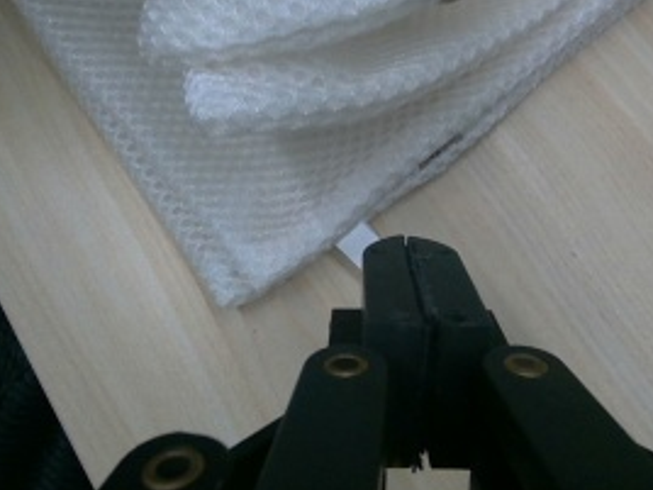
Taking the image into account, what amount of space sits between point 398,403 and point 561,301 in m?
0.10

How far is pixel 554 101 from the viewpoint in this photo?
6.38 inches

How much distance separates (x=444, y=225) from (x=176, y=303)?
3.28 inches

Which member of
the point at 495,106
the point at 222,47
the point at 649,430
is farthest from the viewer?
the point at 495,106

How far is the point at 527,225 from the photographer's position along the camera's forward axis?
0.509 ft

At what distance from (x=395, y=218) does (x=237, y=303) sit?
0.05m

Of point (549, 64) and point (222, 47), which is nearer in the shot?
point (222, 47)

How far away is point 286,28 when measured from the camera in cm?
10.5

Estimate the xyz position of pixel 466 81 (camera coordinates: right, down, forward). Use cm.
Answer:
(4.4, -5.1, 16.3)

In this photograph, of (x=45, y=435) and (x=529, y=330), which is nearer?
(x=529, y=330)

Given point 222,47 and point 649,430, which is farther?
point 649,430

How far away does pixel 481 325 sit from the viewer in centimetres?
6.6

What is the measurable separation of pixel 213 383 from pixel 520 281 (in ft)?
0.31

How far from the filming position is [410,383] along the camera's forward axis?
7.0 cm

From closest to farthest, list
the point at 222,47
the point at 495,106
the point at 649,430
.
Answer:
the point at 222,47
the point at 649,430
the point at 495,106

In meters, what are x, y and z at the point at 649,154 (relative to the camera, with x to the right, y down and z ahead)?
(0.099, -0.028, 0.156)

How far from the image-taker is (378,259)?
0.292ft

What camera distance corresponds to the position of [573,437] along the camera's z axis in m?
0.05

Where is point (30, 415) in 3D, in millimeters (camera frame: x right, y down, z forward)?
(-94, 54, 173)

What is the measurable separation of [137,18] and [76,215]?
69mm

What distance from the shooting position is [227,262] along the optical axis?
161 millimetres

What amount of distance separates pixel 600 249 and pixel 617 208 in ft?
0.05

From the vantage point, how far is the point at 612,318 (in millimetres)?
148
